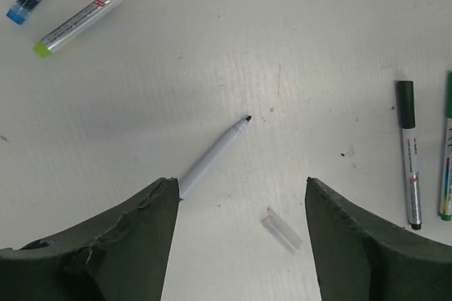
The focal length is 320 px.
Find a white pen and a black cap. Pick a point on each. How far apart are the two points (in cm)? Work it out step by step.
White pen: pixel (187, 182), depth ≈ 25.0 cm
Black cap: pixel (403, 86), depth ≈ 26.8 cm
Offset across the image ≈ 19.4 cm
Depth offset = 26.8 − 25.0 = 1.8 cm
Straight-line distance = √(offset across the image² + depth offset²) = √(19.4² + 1.8²) = 19.5 cm
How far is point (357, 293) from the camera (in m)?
0.08
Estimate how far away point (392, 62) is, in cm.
27.1
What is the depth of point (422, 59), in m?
0.28
